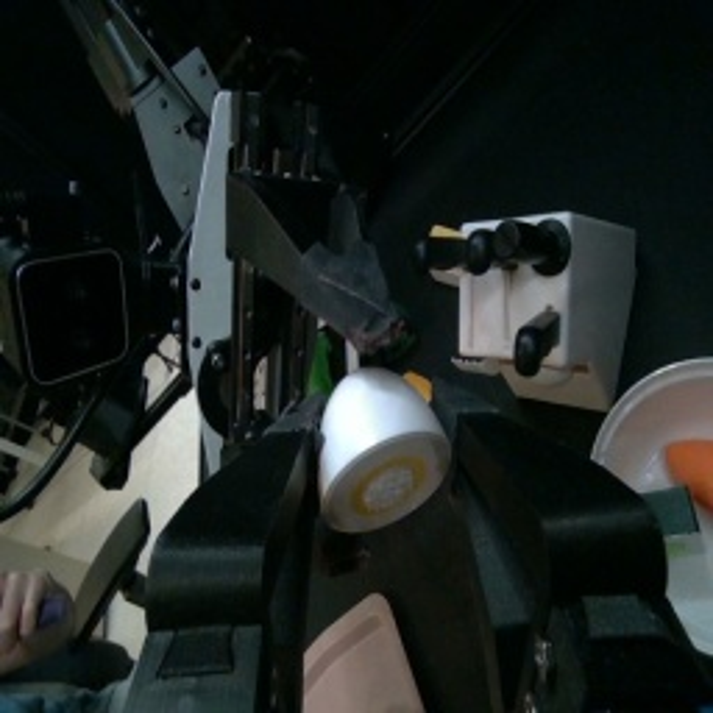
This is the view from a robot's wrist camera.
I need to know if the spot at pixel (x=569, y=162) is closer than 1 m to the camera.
yes
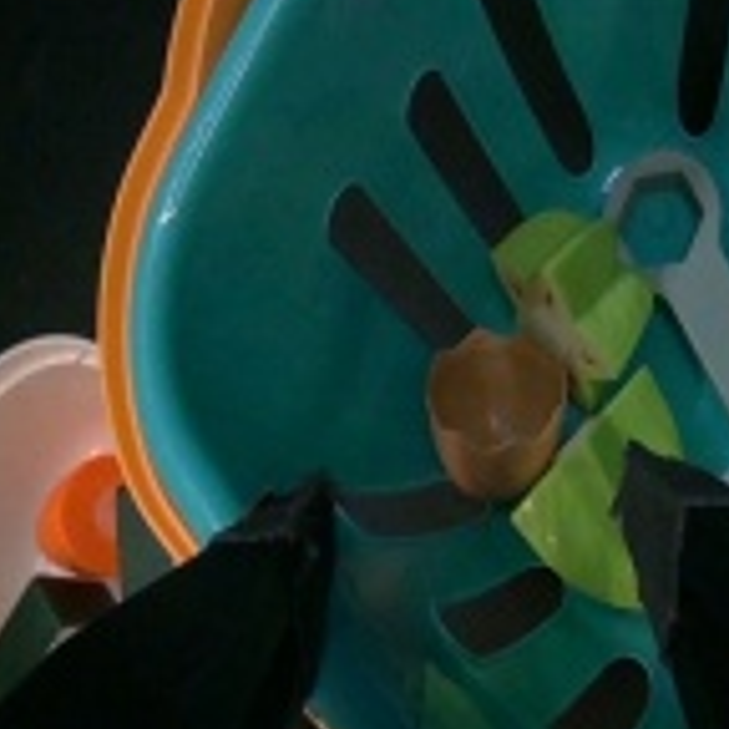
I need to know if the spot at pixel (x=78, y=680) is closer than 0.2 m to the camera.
yes
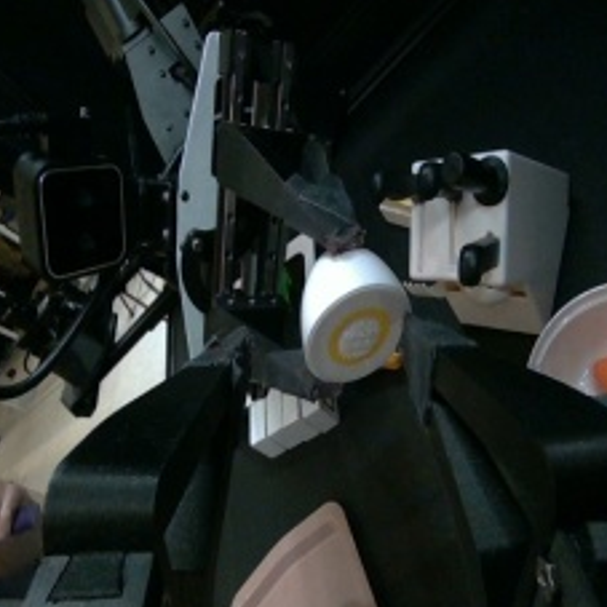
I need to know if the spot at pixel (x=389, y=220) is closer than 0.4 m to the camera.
no
